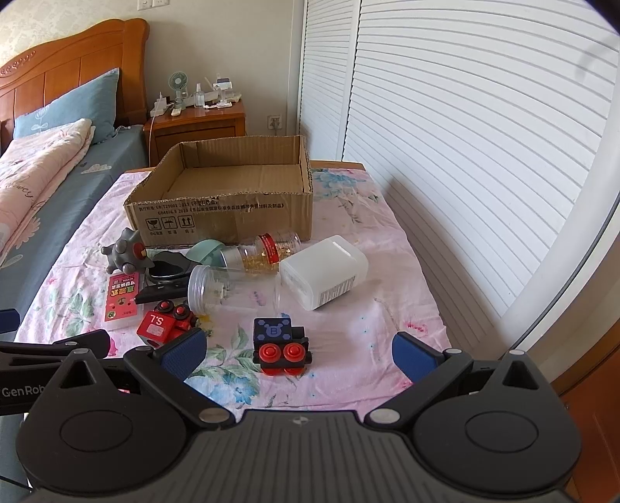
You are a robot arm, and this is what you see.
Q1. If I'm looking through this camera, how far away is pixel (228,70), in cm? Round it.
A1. 131 cm

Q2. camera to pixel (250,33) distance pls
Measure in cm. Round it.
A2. 119 cm

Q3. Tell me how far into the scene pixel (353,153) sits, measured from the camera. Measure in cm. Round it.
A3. 86 cm

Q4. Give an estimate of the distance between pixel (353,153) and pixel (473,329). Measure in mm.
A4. 645 mm

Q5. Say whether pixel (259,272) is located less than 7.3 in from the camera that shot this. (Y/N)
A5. N

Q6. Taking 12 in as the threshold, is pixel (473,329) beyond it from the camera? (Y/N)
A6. Y

